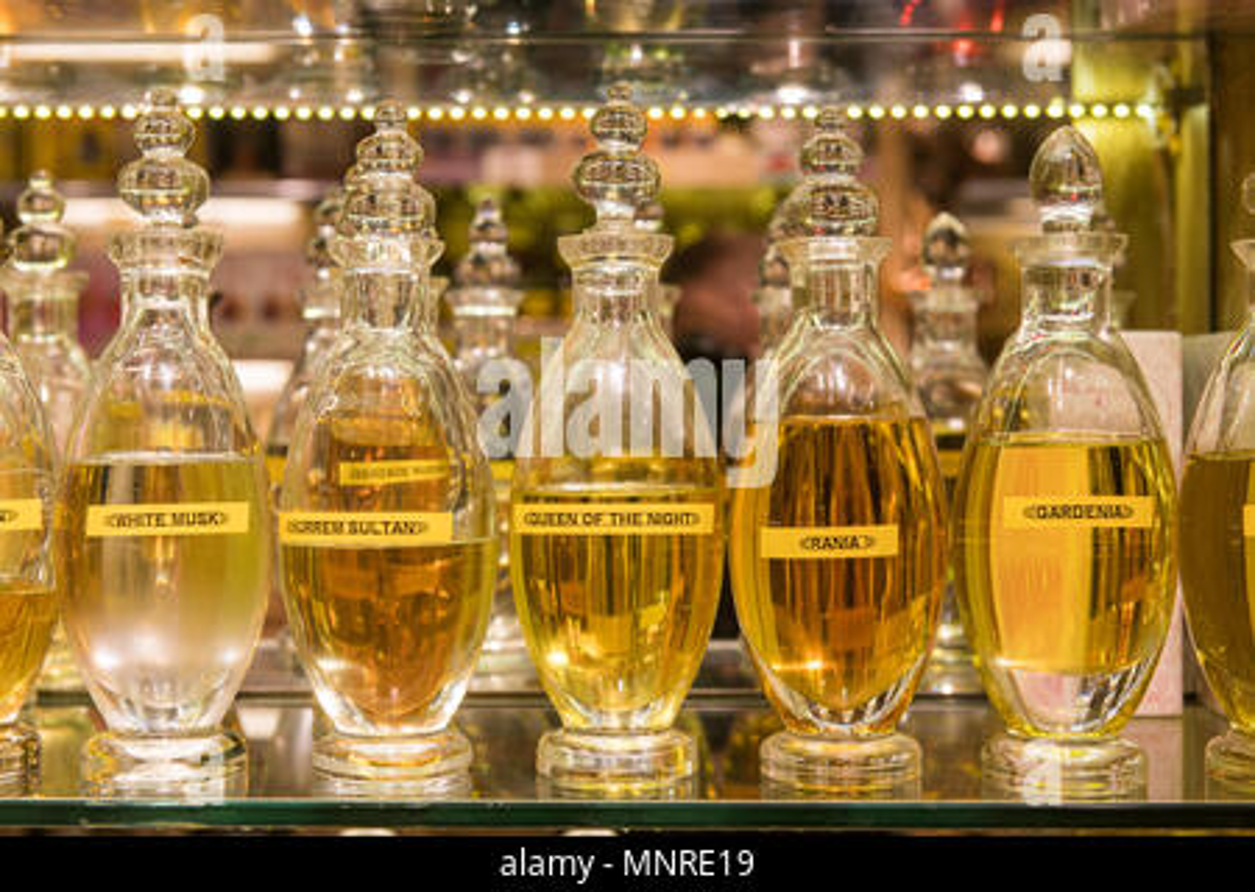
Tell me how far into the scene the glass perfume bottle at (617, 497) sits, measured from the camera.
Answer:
~90.4 cm
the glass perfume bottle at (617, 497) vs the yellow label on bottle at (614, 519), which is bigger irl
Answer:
the glass perfume bottle
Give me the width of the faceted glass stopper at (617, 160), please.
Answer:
~2.8 cm
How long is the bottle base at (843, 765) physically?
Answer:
~5.5 cm
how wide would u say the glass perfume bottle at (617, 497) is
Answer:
~7.2 cm
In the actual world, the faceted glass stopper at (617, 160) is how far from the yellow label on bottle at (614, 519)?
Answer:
~13.6 cm
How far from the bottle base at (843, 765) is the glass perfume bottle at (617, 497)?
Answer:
~12.4 cm
